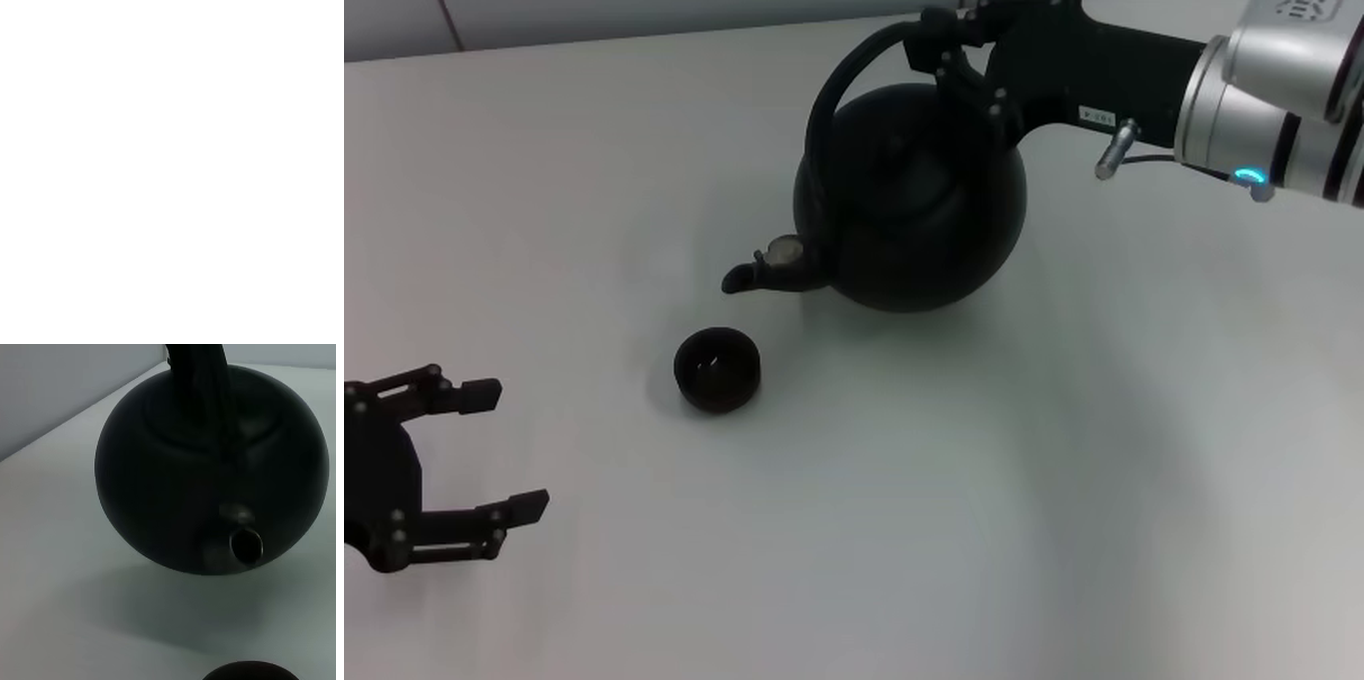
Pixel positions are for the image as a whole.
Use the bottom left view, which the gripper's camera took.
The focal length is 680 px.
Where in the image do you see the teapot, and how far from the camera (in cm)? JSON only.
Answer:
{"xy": [210, 480], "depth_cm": 32.1}

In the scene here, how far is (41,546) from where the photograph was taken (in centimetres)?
49.9

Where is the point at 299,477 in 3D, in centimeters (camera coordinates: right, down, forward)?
(6.5, -1.7, 33.5)

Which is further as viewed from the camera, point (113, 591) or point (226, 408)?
point (113, 591)

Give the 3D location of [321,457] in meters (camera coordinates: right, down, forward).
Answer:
(0.081, -0.029, 0.356)

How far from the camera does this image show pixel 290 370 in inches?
33.45

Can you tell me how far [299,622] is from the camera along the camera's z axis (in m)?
0.397

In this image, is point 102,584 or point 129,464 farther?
point 102,584

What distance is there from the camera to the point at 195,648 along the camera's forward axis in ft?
1.258

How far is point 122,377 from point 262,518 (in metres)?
0.542

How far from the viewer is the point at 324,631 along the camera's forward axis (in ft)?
1.272

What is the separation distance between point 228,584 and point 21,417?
32.4 centimetres

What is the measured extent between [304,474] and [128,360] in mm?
540

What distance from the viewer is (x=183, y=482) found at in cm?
32.4

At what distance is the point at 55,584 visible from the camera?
45.2 cm

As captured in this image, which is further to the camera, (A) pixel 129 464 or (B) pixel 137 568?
(B) pixel 137 568

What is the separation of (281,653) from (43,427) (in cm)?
41.4

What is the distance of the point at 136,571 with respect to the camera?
18.11 inches
